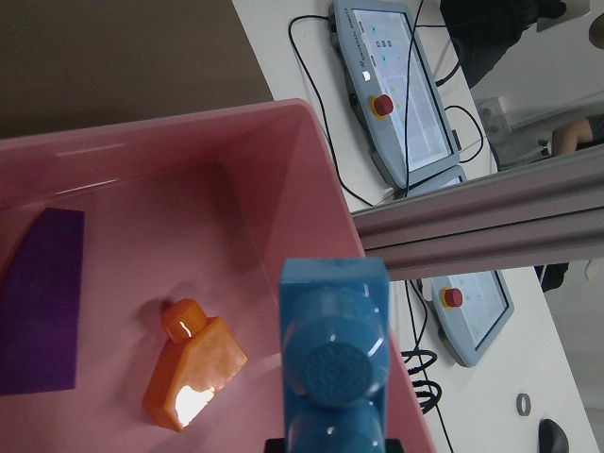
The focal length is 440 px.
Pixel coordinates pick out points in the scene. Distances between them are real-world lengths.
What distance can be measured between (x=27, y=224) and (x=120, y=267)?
0.190 feet

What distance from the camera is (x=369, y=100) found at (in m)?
0.640

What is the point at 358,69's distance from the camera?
0.635m

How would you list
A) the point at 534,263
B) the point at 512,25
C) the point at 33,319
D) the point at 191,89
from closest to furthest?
the point at 33,319 < the point at 534,263 < the point at 191,89 < the point at 512,25

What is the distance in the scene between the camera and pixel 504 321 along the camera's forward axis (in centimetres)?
79.2

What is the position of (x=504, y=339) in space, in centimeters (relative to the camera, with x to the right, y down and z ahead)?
(39.4, 21.5, 85.5)

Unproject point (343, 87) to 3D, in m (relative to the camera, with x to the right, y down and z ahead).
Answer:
(0.061, -0.213, 0.659)

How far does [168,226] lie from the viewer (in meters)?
0.310

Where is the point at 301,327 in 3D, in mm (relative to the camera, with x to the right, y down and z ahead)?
(0, 28, 123)

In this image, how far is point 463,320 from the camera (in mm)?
704

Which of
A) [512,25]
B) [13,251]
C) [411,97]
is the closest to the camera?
[13,251]

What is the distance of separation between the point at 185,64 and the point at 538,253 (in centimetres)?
29.1

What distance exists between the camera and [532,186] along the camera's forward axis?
265 mm

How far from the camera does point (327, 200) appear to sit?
29.8 cm

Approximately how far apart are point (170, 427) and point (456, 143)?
698mm

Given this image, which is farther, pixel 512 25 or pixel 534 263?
pixel 512 25

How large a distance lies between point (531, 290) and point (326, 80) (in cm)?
69.2

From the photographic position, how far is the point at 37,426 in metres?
0.238

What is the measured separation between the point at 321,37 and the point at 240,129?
0.431 meters

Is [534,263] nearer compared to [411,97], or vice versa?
[534,263]

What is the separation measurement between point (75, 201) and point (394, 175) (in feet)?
1.575

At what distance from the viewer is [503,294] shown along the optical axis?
81.4 centimetres

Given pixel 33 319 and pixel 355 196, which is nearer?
pixel 33 319
